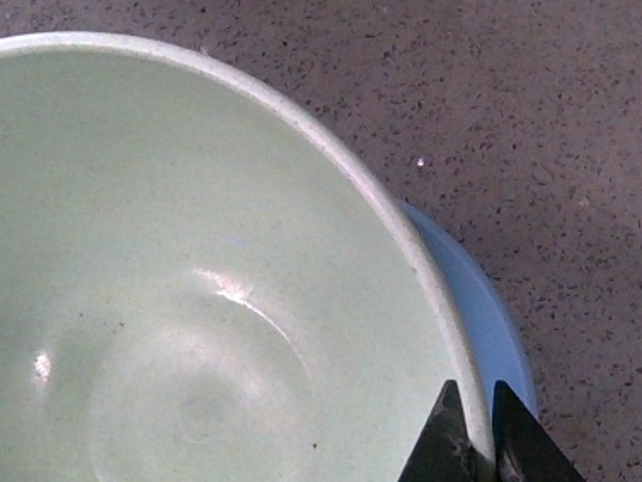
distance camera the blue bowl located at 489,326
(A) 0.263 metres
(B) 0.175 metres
B
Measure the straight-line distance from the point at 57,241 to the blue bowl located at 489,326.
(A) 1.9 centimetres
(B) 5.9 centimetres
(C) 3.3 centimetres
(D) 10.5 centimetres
D
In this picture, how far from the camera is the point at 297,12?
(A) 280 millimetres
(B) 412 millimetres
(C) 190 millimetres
A
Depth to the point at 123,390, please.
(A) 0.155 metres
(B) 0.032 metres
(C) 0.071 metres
A
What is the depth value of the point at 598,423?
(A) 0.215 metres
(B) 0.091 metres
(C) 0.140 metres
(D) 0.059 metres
A
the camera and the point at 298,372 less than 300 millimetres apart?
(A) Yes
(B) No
A
